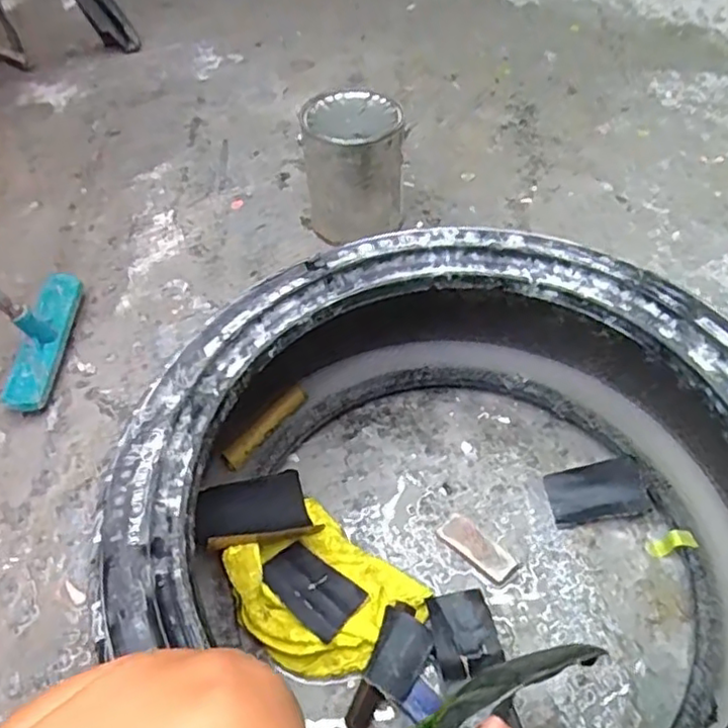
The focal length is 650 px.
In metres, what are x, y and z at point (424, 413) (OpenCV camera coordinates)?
(0.084, 0.069, 0.911)

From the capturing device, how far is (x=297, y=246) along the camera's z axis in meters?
1.141

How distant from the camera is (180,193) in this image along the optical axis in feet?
4.087

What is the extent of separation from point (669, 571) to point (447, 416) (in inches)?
12.96

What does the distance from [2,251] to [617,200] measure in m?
1.095

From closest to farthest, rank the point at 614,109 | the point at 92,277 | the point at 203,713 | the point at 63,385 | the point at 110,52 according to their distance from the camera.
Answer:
the point at 203,713 → the point at 63,385 → the point at 92,277 → the point at 614,109 → the point at 110,52

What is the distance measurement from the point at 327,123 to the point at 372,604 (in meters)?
0.699

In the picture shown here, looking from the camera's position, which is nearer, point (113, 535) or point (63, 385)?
point (113, 535)

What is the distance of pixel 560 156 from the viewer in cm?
127.7

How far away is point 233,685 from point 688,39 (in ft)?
5.611

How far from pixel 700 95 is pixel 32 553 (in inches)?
59.12

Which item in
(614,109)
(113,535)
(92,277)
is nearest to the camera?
(113,535)

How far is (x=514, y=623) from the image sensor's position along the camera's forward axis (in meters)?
0.716

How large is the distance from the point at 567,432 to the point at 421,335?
0.779 ft

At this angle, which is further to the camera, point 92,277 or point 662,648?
point 92,277

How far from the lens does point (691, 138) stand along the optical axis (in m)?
1.299

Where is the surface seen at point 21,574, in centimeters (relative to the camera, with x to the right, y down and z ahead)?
(-41.5, 25.6, 78.9)

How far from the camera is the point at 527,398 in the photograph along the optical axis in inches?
35.06

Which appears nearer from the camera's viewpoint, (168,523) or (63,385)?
(168,523)

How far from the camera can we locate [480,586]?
741 millimetres

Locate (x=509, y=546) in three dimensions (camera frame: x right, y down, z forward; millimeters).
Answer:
(174, 219, 781)

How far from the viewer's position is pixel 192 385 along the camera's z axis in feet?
2.099

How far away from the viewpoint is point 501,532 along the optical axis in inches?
31.31
